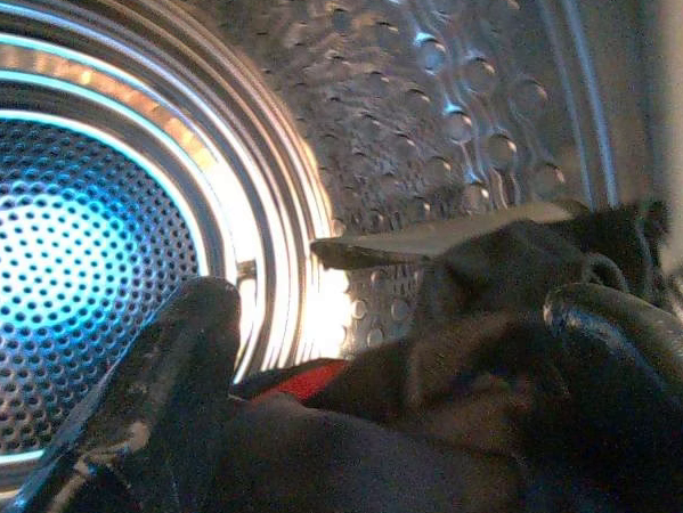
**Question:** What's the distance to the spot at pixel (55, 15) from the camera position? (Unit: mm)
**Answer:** Looks like 396 mm.

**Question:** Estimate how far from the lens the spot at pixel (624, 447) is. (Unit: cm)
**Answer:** Approximately 7.6 cm.

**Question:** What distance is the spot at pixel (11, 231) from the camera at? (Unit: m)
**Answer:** Somewhere near 0.433 m.

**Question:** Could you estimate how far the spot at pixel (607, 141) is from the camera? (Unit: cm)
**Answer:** It's about 27.0 cm away.

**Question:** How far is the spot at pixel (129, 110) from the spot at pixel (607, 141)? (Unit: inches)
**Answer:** The distance is about 16.8 in.

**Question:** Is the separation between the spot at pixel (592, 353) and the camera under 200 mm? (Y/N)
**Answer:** Y

